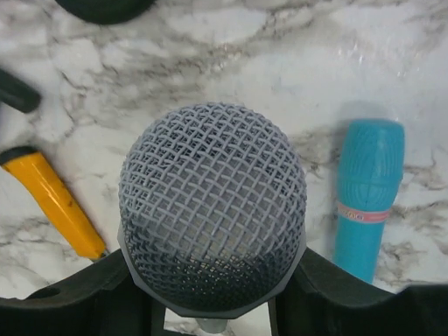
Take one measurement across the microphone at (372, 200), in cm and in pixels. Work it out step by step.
True size ≈ 3.7 cm
Edges: (337, 197), (392, 202)
Size in pixels = √((392 - 337)² + (202 - 197)²) = 55 px
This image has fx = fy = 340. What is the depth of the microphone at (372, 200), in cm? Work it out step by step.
Distance from the camera = focal length · true size / size in pixels = 340 · 3.7 / 55 = 22.9 cm
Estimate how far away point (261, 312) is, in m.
0.327
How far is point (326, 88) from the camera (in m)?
0.262
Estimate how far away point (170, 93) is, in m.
0.283
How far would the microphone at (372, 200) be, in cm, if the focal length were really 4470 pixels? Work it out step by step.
Distance from the camera = focal length · true size / size in pixels = 4470 · 3.7 / 55 = 300.7 cm
